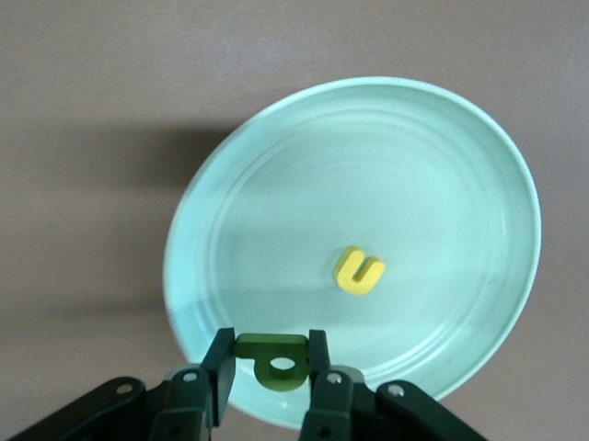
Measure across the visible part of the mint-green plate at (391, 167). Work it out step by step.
Physical span ≈ 19.0 cm
Opposite edges: (180, 202), (538, 256)
Span in the image = √((538 - 180)² + (256 - 202)²) = 362 px
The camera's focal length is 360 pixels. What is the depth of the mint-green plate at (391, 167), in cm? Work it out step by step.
Depth = focal length · physical span / span in the image = 360 · 19.0 / 362 = 18.9 cm
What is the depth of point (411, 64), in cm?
18.0
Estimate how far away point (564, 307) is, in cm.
24.1
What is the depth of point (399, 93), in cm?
16.4
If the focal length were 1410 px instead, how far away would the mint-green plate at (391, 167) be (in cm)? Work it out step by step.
Depth = focal length · physical span / span in the image = 1410 · 19.0 / 362 = 74.0 cm
